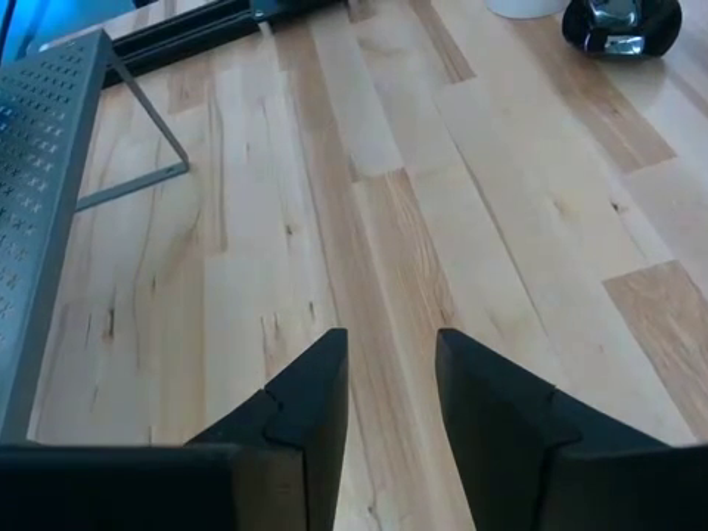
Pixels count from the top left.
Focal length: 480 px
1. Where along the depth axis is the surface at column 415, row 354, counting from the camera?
Approximately 29.4 centimetres
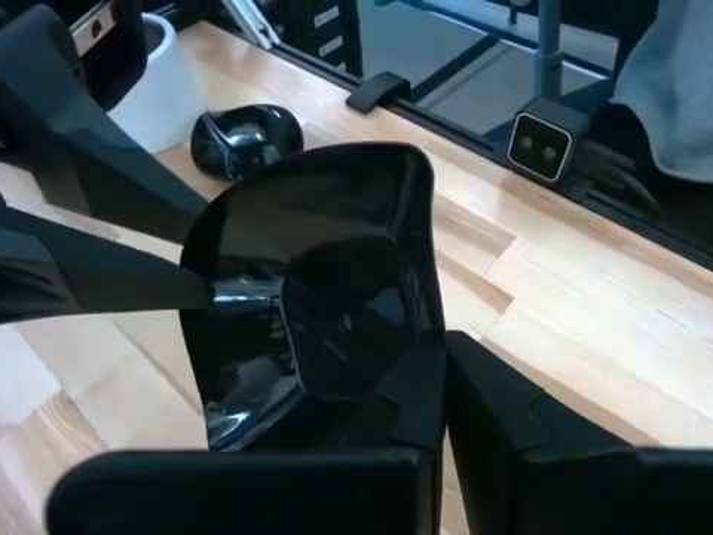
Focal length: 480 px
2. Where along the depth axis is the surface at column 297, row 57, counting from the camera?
Approximately 49.4 centimetres
